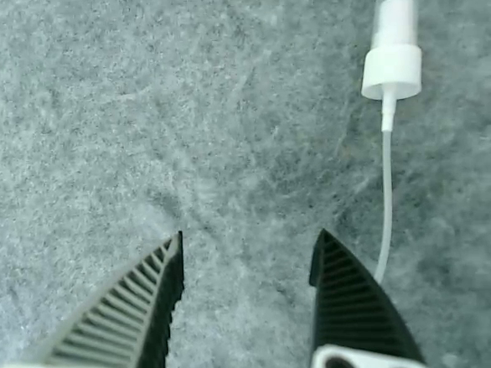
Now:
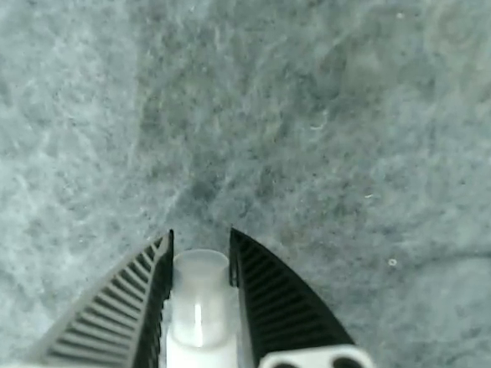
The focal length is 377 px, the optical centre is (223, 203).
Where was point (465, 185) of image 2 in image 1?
out of view
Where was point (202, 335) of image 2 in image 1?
hidden
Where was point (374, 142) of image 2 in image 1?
out of view
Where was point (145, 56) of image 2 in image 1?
[351, 82]
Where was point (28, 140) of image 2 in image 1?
[253, 134]
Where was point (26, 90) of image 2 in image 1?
[262, 100]
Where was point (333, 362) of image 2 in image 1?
on the gripper
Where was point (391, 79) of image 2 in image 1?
out of view
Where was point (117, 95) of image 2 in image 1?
[325, 107]
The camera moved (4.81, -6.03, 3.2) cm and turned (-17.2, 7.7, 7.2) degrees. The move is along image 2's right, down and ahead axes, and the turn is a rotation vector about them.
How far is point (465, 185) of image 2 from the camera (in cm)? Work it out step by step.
Match in image 1: out of view, so can't triangulate
Depth by eye ~ 12.6 cm
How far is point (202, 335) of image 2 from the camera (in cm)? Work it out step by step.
Match in image 1: hidden, so can't triangulate
Depth by eye ~ 12.2 cm
